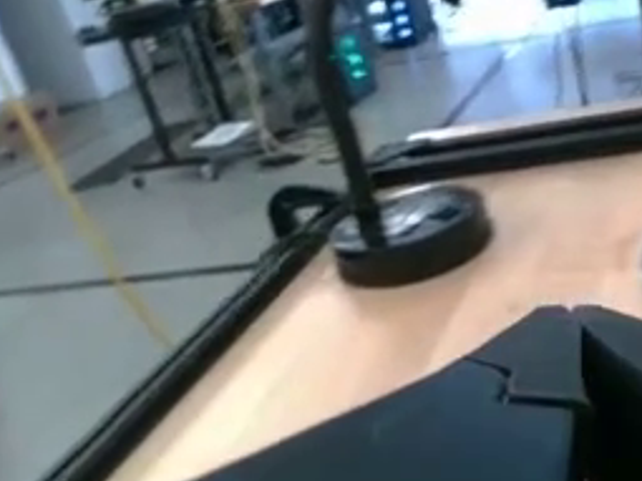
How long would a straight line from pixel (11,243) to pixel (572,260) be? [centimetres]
Somewhere around 438 cm.

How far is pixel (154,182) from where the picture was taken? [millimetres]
Roughly 4876 mm.

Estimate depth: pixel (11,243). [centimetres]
It's roughly 457 cm from the lens.

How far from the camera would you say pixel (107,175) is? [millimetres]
Looks like 5043 mm.

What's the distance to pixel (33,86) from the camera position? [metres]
Around 5.71 m.

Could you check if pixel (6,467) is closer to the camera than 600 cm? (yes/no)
Yes

